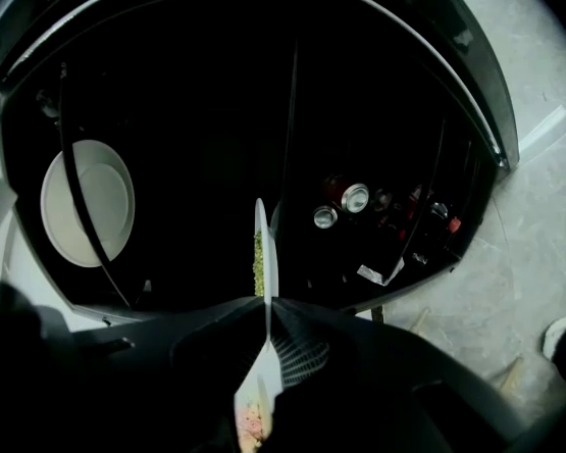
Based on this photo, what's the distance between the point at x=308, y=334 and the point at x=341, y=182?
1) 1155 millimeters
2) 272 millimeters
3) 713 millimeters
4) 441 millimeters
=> 2
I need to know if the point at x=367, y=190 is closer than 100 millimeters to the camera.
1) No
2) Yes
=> 1
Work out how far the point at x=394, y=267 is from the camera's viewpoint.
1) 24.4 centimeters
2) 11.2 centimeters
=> 1
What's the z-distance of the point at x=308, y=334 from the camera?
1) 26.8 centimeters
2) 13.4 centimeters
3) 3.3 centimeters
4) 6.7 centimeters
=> 4
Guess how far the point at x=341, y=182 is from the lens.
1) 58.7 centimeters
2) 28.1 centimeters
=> 2
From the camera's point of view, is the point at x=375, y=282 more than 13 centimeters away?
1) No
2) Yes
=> 2
